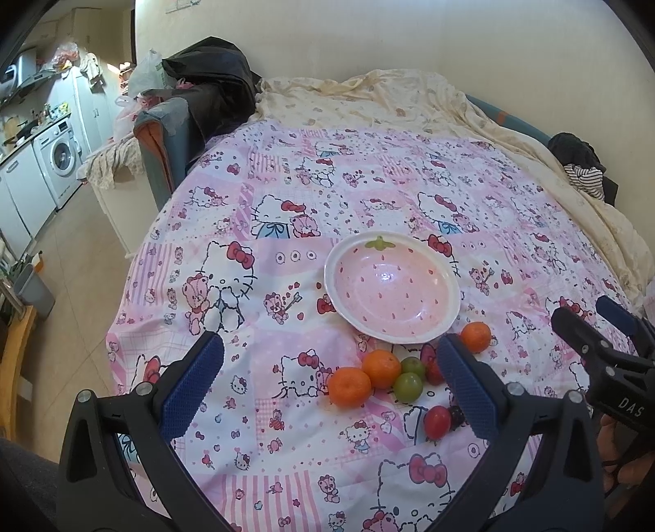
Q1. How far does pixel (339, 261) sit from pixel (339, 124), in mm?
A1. Somewhere around 743 mm.

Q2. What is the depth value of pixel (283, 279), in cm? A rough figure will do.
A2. Somewhere near 34 cm.

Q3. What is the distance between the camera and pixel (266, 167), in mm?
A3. 520 mm from the camera.

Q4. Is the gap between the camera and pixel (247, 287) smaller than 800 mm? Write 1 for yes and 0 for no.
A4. 1

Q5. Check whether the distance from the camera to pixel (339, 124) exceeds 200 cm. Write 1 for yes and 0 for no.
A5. 0

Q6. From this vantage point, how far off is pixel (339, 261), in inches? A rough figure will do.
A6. It's about 14 in away.

